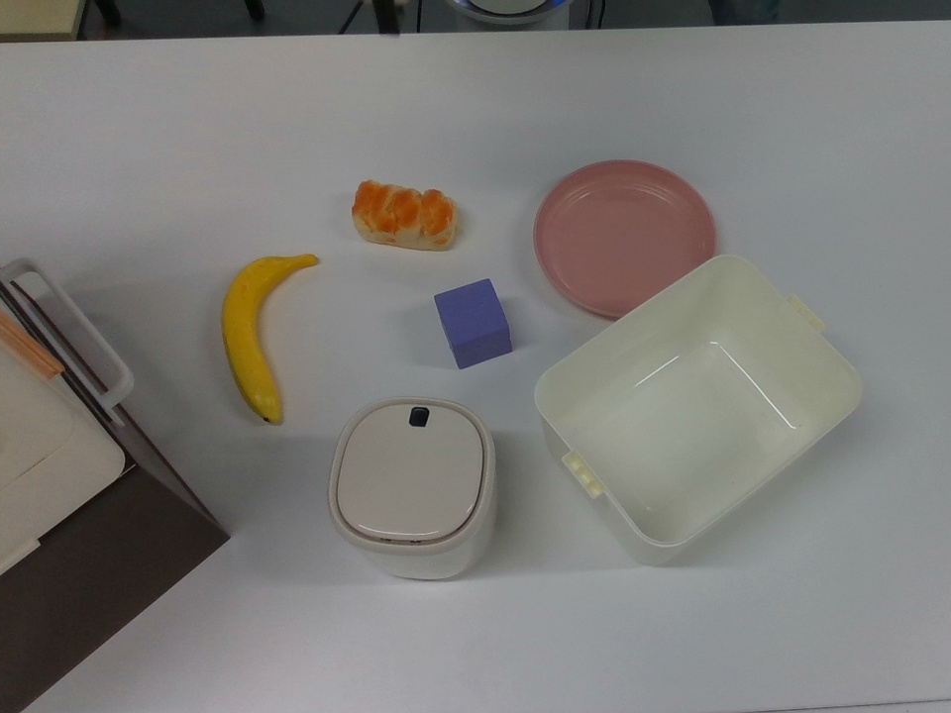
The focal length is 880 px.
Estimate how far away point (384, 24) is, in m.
0.630
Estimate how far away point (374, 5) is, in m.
0.615
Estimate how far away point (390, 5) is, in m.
0.614
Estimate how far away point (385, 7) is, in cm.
61.7
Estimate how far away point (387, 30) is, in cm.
63.6
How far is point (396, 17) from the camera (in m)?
0.627
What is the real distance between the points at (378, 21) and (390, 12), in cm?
1.3
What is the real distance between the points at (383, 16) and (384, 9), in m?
0.007
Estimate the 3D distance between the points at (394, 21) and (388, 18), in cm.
0.5
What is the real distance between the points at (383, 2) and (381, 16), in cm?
1.2
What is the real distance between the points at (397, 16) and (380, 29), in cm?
1.6
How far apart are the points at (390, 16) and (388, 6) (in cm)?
0.8
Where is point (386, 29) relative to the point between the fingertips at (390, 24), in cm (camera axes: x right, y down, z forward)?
-0.2, 0.6, -0.5
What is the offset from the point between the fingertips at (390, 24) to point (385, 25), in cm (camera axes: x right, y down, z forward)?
-0.1, 0.4, -1.0
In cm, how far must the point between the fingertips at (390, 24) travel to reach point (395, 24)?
1.2
